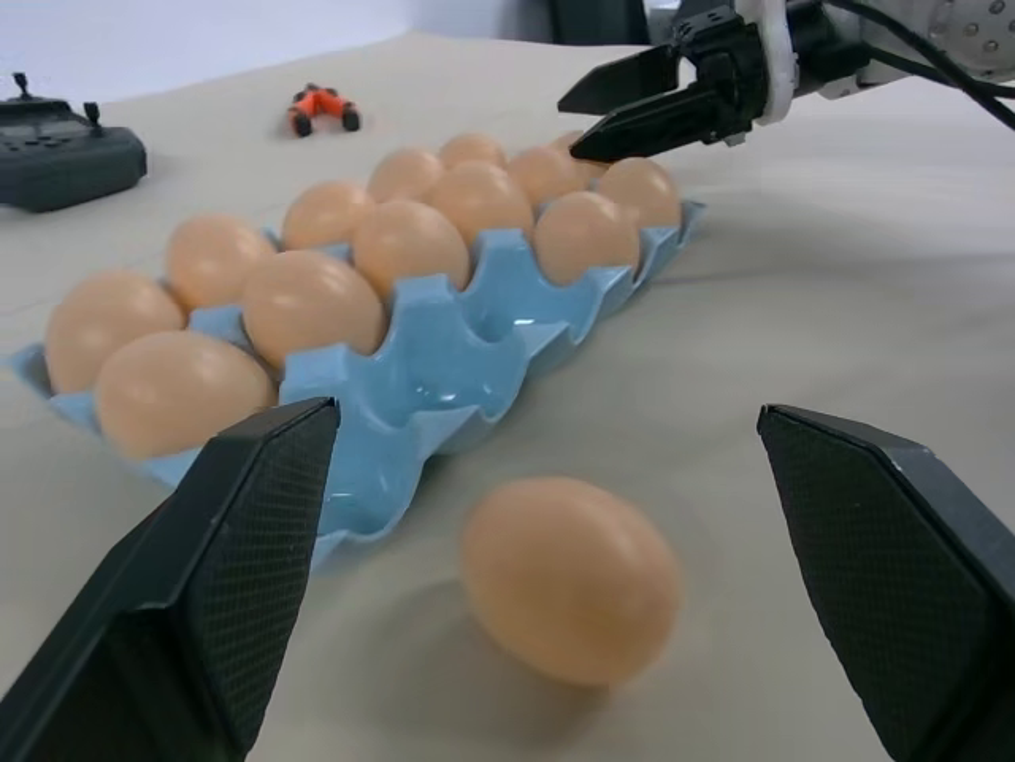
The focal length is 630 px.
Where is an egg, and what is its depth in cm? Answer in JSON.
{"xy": [573, 583], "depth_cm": 12.7}
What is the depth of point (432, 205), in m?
0.25
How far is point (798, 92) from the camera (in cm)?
30.4
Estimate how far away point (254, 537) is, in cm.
7.0
